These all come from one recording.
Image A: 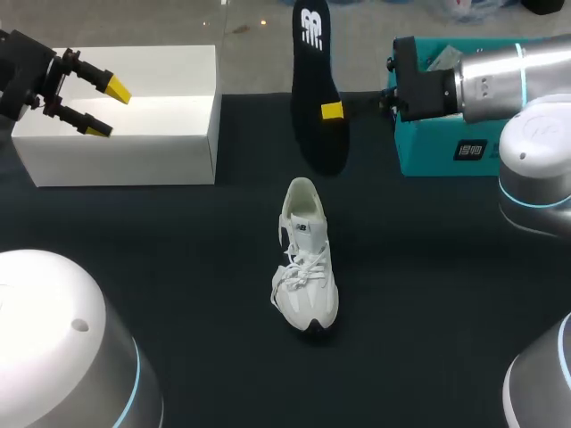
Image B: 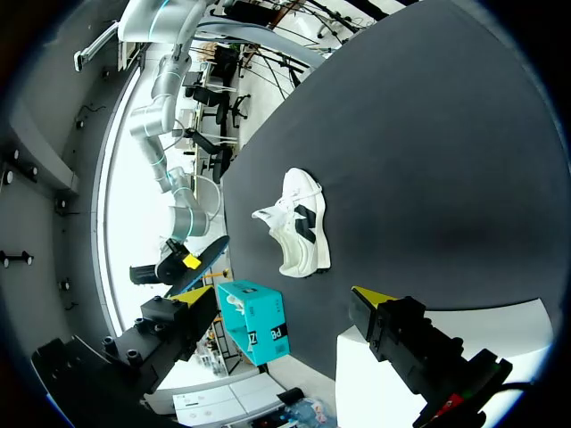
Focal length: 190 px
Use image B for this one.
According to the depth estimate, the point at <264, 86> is two hundred twenty-seven centimetres from the camera.
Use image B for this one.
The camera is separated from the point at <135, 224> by two hundred fifty-eight centimetres.
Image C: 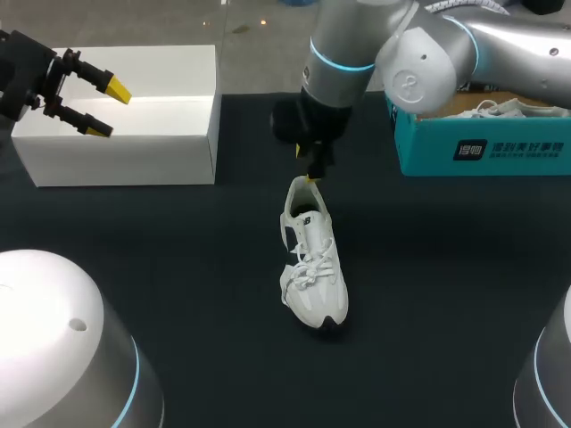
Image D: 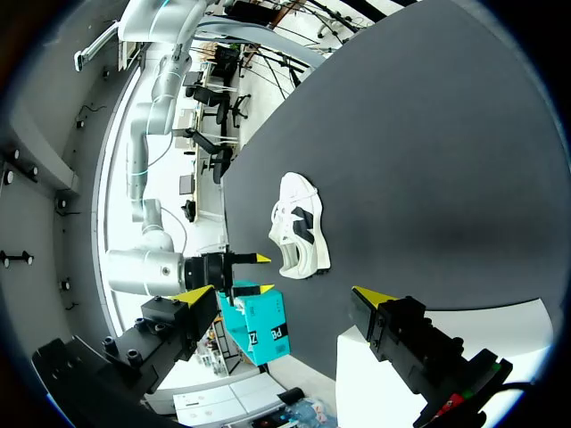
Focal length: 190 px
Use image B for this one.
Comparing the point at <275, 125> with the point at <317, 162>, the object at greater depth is the point at <275, 125>.
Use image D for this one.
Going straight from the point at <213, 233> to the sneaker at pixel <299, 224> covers three hundred nineteen centimetres.
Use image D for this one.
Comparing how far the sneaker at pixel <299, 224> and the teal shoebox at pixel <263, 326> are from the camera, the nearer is the sneaker.
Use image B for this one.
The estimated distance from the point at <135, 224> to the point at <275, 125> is three hundred twenty-five centimetres.
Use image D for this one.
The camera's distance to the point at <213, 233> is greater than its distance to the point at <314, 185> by two hundred eighty-three centimetres.
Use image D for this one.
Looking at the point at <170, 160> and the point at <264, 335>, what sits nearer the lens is the point at <264, 335>.
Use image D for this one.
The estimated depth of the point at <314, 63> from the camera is seventy-seven centimetres.
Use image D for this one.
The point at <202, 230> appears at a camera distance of three hundred twenty-three centimetres.
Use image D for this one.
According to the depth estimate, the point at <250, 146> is eighty-five centimetres from the camera.
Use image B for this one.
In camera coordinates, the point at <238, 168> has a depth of ninety-eight centimetres.
